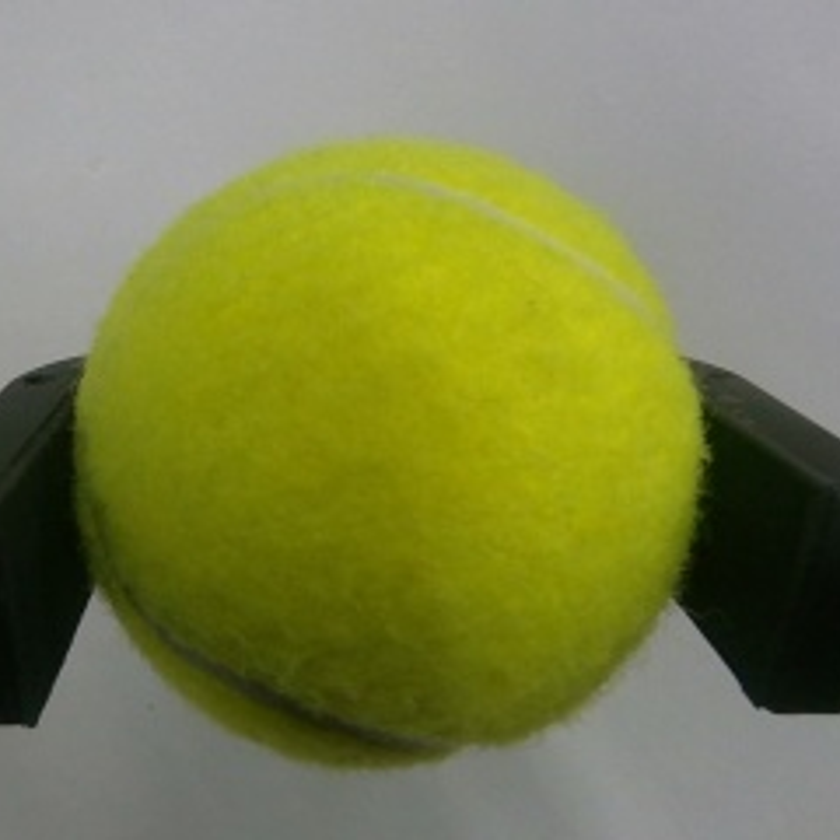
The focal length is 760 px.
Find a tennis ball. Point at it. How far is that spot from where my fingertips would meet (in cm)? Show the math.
Where the fingertips would meet: at (373, 463), depth ≈ 11.2 cm
Tennis ball: at (390, 432), depth ≈ 6.6 cm
Ahead = object depth − fingertip depth = 6.6 − 11.2 = -4.6 cm
Right of the fingertips ≈ -0.2 cm
Down from the fingertips ≈ -0.5 cm
Straight-line distance = √(ahead² + right² + down²) = √((-4.6)² + (-0.2)² + (-0.5)²) = 4.6 cm
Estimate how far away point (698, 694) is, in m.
0.18
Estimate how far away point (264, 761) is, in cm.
17.8
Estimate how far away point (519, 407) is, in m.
0.07
